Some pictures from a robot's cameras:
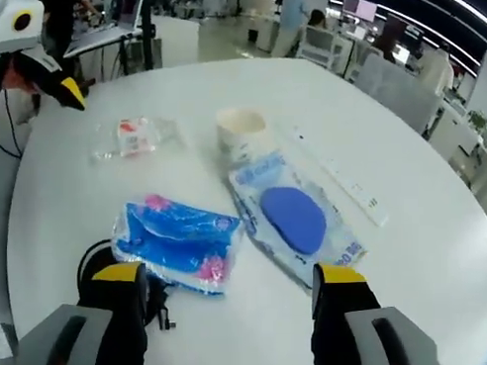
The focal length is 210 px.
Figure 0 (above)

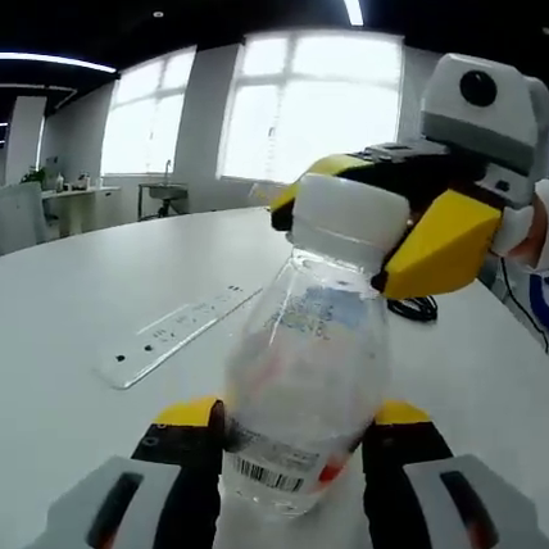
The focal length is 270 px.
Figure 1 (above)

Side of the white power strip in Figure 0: right.
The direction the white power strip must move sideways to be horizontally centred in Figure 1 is right.
